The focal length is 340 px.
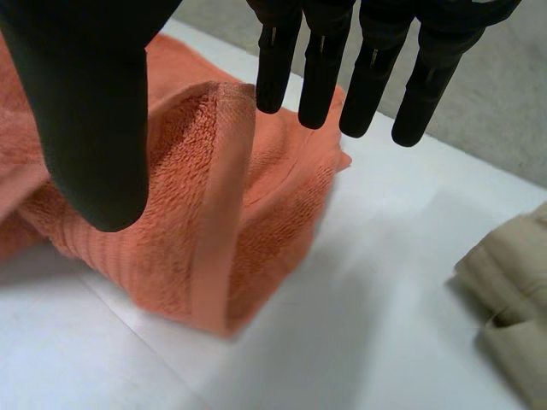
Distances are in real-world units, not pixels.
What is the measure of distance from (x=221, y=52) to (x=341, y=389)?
639mm

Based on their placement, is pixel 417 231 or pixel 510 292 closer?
pixel 510 292

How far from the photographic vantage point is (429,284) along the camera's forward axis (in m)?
0.232

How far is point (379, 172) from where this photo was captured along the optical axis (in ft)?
1.199

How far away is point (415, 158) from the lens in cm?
43.0

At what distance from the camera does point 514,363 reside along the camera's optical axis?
0.580 ft

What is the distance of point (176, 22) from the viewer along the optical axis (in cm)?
74.9

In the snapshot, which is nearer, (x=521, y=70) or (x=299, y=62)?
(x=521, y=70)

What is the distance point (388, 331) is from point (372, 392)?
40mm

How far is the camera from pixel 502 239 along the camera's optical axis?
198 mm

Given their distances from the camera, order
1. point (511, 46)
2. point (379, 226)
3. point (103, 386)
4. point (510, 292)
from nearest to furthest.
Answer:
point (103, 386) < point (510, 292) < point (379, 226) < point (511, 46)

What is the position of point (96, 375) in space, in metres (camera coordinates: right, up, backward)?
(-0.078, -0.078, -0.149)

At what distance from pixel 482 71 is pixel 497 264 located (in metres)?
0.410

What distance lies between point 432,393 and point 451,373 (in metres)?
0.021

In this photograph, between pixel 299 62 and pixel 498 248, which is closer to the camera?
pixel 498 248

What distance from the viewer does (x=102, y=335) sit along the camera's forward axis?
16.3cm

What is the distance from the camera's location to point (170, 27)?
2.329ft

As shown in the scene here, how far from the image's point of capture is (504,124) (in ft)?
1.626

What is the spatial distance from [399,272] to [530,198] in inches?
12.74

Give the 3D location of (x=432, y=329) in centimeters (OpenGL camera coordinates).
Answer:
(9.6, -7.6, -20.0)

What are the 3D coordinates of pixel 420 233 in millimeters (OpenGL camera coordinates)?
(126, -27, -283)

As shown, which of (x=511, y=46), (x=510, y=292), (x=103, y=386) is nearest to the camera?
(x=103, y=386)

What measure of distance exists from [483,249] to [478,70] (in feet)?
1.319
